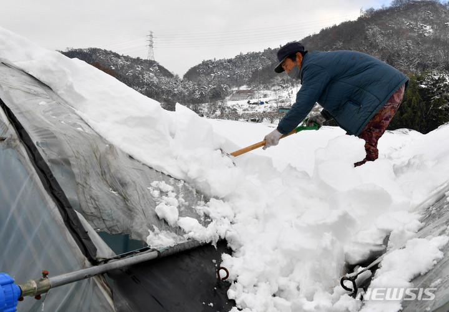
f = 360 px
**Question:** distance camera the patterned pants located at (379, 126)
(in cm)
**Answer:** Roughly 256.7 centimetres.

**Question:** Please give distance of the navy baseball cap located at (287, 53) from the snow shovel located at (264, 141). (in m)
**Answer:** Straight line: 0.674 metres.

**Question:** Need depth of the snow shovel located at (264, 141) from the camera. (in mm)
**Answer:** Maybe 2799 millimetres.

